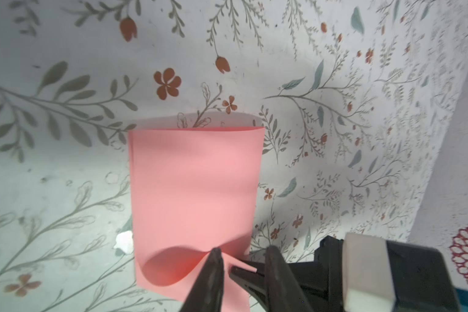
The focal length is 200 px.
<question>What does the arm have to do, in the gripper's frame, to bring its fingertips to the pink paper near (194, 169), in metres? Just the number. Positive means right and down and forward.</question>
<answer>-0.035, -0.008, +0.058</answer>
